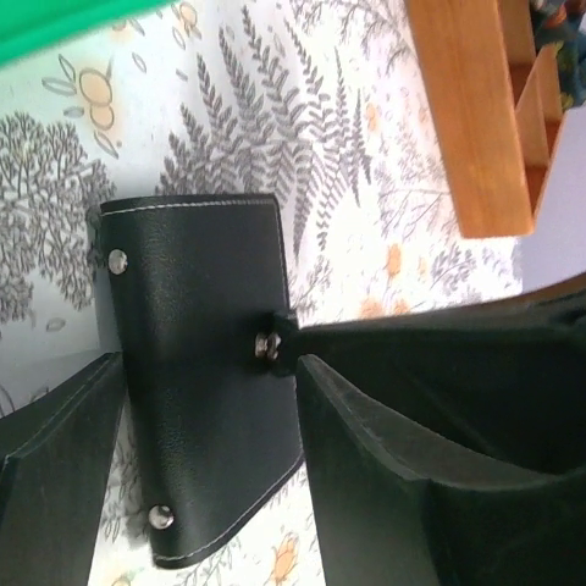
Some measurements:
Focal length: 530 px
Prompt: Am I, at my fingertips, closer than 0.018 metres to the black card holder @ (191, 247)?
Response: No

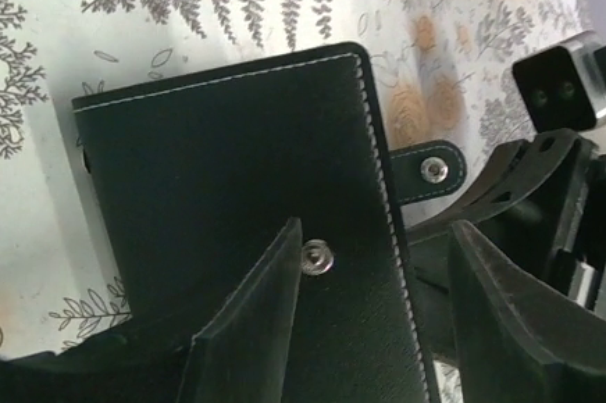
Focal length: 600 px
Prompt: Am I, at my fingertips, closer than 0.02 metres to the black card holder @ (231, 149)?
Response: No

